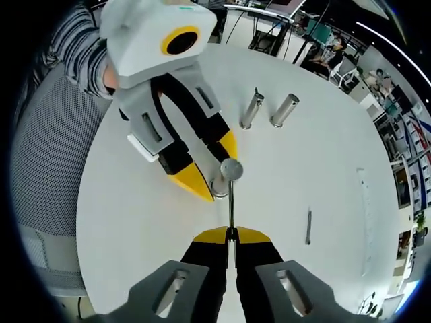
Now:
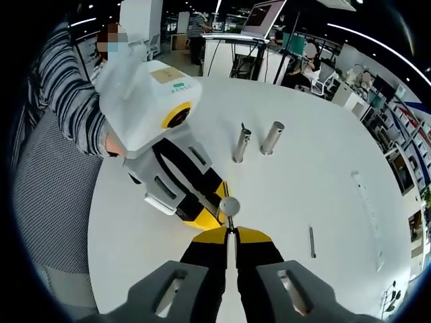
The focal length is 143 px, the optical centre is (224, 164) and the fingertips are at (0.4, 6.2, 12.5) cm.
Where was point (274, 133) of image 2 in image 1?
[288, 104]
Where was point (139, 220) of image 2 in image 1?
[132, 176]
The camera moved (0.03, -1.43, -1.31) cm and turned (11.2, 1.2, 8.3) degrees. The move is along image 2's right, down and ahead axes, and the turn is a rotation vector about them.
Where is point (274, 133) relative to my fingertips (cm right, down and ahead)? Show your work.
Same point in image 1: (288, 104)
Lens distortion: too large to triangulate
Depth by eye ≈ 21.5 cm
Right of the camera ≈ 8.1 cm
Down from the camera ≈ -5.1 cm
From the fingertips = (right, down, depth) - fingertips = (8.1, -5.1, 21.5) - (0.4, 6.2, 12.5) = (7.7, -11.3, 9.0) cm
Between the fingers? no
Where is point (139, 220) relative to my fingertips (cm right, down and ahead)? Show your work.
Same point in image 1: (132, 176)
Lens distortion: too large to triangulate
Depth by eye ≈ 15.8 cm
Right of the camera ≈ -11.5 cm
Down from the camera ≈ 7.6 cm
From the fingertips = (right, down, depth) - fingertips = (-11.5, 7.6, 15.8) - (0.4, 6.2, 12.5) = (-11.9, 1.4, 3.3) cm
Between the fingers? no
